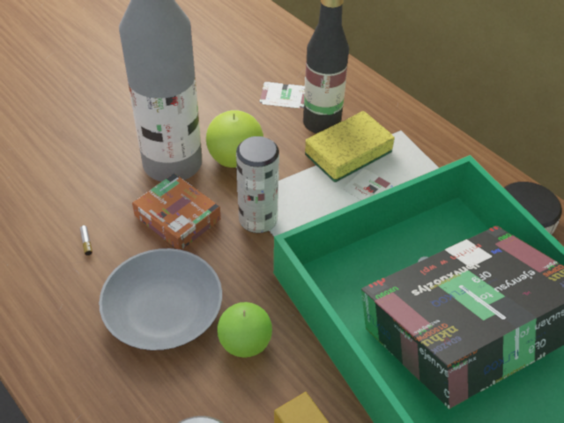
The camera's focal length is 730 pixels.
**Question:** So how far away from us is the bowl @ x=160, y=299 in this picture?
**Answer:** approx. 910 mm

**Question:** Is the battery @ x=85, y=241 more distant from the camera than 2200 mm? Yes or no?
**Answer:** no

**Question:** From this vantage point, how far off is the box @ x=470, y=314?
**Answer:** approx. 790 mm

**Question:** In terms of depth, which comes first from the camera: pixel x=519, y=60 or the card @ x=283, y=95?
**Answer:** the card @ x=283, y=95

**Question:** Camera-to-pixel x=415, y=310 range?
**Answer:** approx. 808 mm

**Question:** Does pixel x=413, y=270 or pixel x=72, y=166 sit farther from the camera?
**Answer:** pixel x=72, y=166

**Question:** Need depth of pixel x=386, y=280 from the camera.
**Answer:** approx. 861 mm

